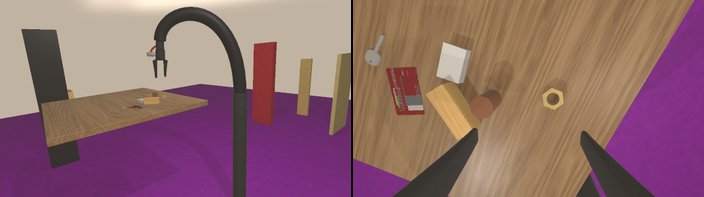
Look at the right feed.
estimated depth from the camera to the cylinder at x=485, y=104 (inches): 9.1
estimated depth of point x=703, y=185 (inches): 46.3
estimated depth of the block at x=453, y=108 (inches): 10.2
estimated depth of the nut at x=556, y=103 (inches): 10.7
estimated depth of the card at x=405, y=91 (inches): 11.5
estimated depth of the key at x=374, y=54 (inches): 10.9
